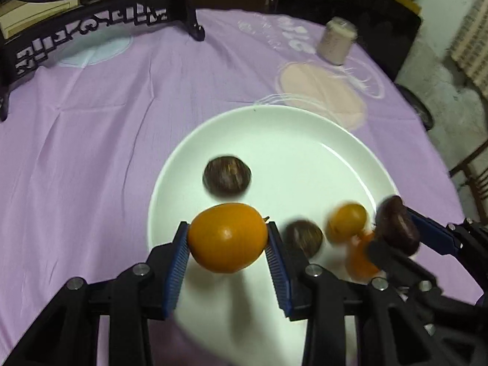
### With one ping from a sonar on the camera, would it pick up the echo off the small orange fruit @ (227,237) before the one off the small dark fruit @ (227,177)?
yes

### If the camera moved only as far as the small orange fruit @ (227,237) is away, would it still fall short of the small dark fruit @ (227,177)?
yes

